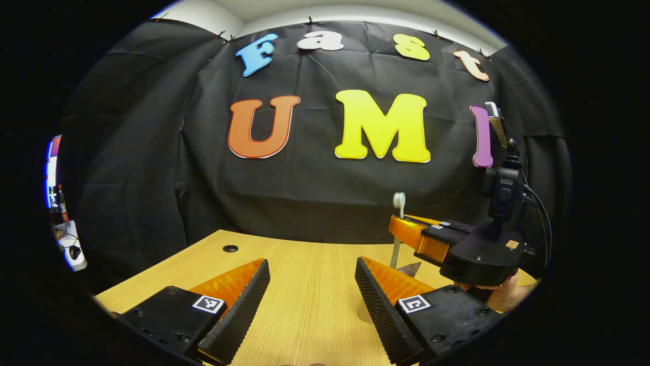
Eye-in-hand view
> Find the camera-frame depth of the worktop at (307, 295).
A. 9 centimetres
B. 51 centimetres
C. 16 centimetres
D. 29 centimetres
D
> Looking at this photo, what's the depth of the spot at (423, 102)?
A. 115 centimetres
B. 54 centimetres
B
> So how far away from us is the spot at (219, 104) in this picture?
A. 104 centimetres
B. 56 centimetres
B
